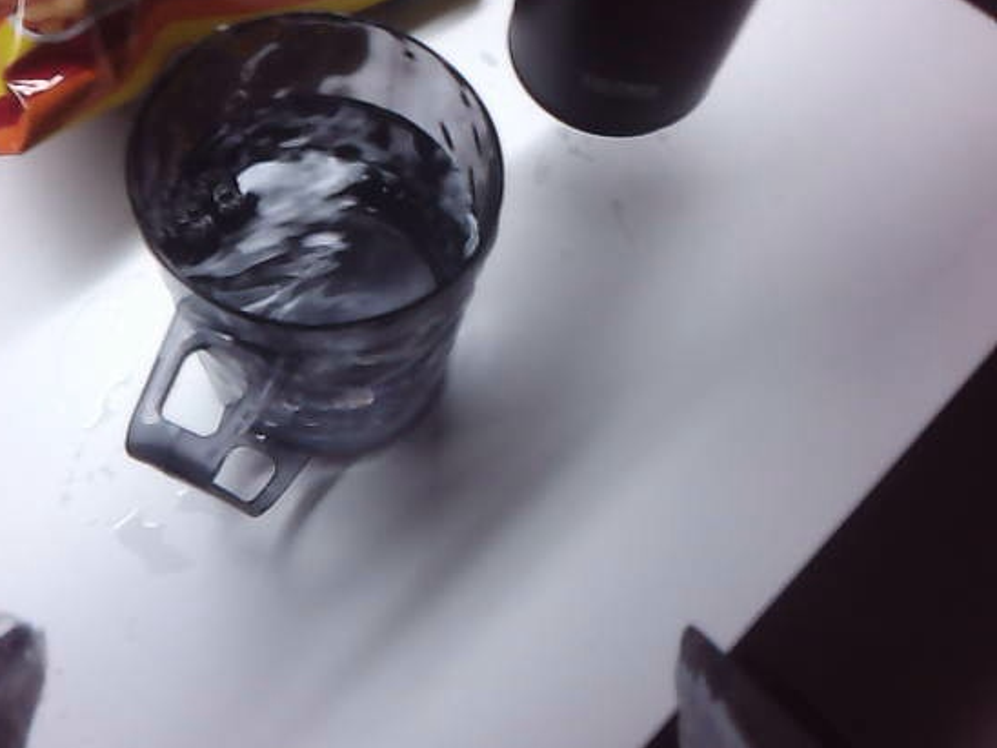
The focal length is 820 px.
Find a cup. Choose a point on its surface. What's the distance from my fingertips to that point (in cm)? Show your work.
Where the fingertips would meet: pixel (349, 659), depth ≈ 9.5 cm
Cup: pixel (315, 162), depth ≈ 20.3 cm
Ahead = object depth − fingertip depth = 20.3 − 9.5 = 10.8 cm
Right of the fingertips ≈ -1.9 cm
Down from the fingertips ≈ -7.8 cm
Total distance = √(ahead² + right² + down²) = √(10.8² + (-1.9)² + (-7.8)²) = 13.5 cm
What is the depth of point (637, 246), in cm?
27.9
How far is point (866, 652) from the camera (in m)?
0.233
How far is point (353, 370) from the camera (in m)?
0.174
